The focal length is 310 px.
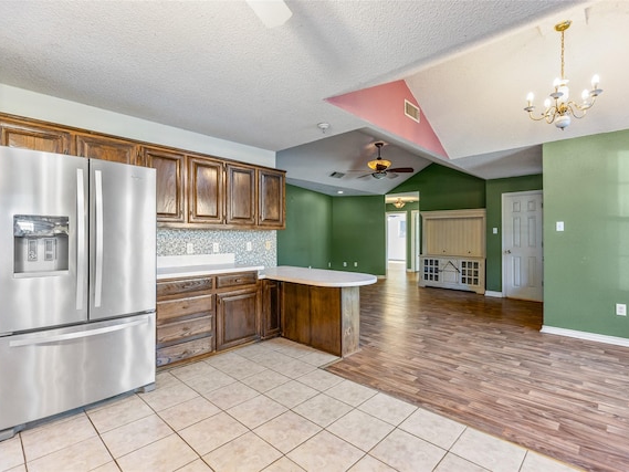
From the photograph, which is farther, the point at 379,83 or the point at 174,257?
the point at 174,257

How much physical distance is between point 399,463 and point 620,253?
3710 mm

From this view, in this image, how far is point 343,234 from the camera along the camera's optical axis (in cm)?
937

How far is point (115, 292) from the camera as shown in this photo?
2.37 meters

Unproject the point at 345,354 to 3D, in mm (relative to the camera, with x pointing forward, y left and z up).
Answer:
(3202, -321, -1205)

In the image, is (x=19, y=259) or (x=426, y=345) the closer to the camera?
(x=19, y=259)

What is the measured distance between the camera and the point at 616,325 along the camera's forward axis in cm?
351

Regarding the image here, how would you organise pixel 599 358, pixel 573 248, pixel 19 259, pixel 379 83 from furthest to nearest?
pixel 573 248, pixel 599 358, pixel 379 83, pixel 19 259

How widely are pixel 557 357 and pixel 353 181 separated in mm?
5381

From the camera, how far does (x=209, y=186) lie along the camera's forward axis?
11.2 feet

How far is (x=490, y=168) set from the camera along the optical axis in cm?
561

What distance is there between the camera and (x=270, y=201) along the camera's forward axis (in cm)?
396

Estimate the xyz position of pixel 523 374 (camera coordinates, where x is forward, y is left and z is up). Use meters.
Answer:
(2.74, -1.86, -1.23)

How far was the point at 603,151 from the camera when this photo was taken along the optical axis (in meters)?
3.60

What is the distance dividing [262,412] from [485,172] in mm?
5785

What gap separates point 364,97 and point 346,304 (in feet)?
6.97

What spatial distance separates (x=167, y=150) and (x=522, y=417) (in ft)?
11.9

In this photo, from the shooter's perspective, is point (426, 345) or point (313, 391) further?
point (426, 345)

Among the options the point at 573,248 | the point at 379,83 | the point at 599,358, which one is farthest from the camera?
the point at 573,248

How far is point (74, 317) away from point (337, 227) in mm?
7699

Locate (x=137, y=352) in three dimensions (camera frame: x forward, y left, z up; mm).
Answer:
(2465, 1352, -890)

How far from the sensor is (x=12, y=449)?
1879mm

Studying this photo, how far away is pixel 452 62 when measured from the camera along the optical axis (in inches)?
141
